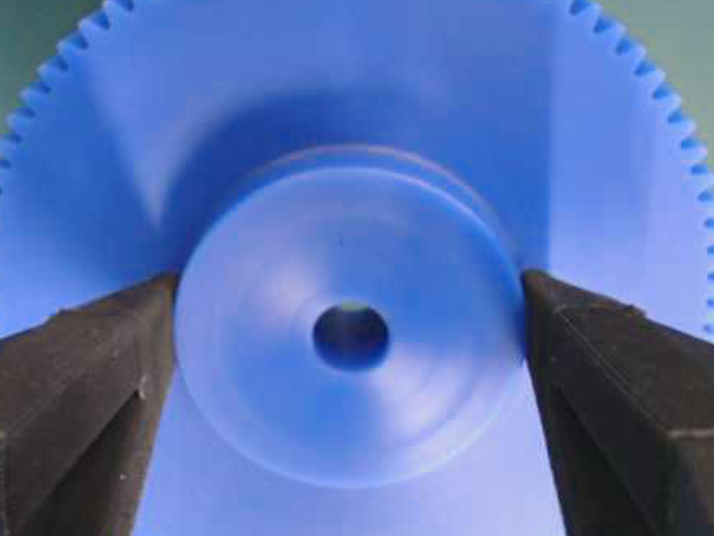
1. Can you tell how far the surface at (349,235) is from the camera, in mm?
Estimated at 157 mm.
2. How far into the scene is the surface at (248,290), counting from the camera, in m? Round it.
I'd say 0.16 m.
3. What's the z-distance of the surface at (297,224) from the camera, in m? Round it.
I'd estimate 0.16 m.
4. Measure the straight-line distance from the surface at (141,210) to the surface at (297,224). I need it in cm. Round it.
roughly 3 cm
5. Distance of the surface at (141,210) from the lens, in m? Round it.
The surface at (141,210) sits about 0.17 m away.
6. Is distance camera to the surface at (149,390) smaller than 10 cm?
No
